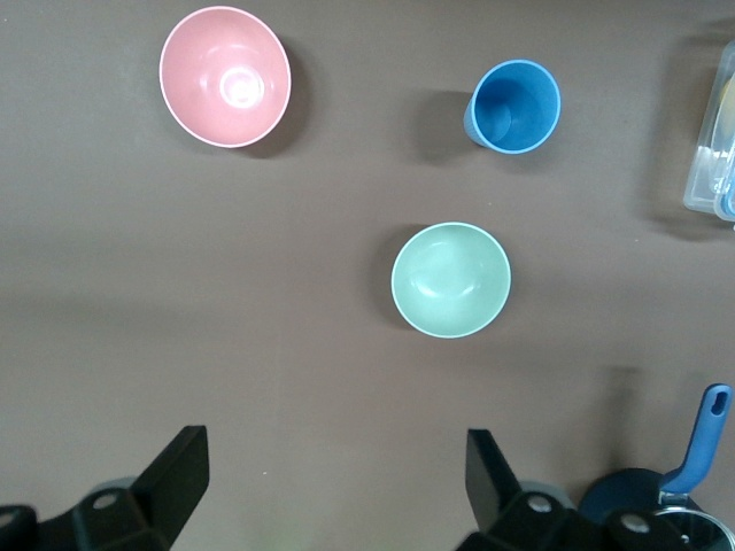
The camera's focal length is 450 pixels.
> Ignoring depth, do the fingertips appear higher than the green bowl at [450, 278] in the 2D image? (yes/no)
No
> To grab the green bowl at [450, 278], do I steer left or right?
right
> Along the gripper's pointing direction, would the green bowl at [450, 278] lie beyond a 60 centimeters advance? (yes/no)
No
